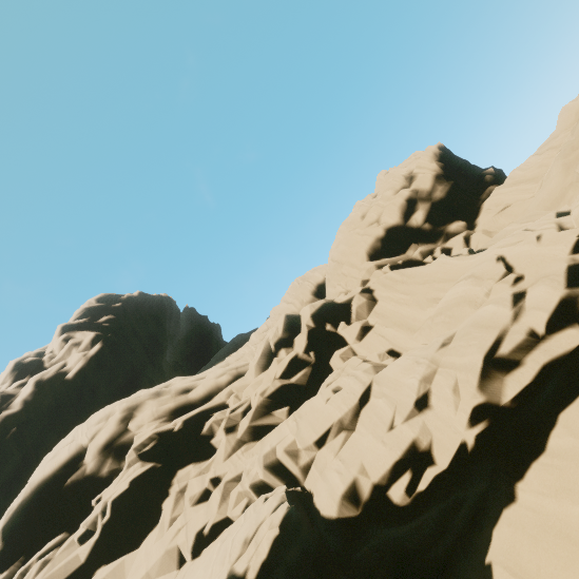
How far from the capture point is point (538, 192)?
1762 centimetres

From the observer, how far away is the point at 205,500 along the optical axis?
16035 millimetres

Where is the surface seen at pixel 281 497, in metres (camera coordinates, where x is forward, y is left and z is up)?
(11.19, 0.29, -7.01)

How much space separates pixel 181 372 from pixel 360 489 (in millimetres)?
49886

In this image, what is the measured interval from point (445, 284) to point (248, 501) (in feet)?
41.7

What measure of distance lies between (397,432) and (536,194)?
50.3ft

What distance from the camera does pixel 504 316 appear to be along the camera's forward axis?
9639mm

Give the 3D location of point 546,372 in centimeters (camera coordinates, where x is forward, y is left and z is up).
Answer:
(850, -640, -209)

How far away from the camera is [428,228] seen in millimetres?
22370

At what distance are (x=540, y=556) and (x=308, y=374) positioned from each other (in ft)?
39.2

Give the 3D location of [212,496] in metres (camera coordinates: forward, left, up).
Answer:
(15.59, 3.63, -9.75)

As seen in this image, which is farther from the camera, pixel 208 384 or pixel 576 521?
pixel 208 384

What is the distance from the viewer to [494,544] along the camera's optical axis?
8.68 m

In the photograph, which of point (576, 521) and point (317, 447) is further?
point (317, 447)

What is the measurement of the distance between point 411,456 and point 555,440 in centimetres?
355

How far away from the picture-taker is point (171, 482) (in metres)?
17.7

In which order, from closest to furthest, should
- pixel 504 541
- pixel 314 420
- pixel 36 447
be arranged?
1. pixel 504 541
2. pixel 314 420
3. pixel 36 447

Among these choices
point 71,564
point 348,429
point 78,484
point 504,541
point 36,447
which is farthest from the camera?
point 36,447

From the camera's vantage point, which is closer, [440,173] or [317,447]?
[317,447]

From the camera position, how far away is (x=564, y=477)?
765 cm

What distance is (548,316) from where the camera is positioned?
8904 mm

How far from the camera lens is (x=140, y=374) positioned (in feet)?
142

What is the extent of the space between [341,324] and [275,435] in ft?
22.2
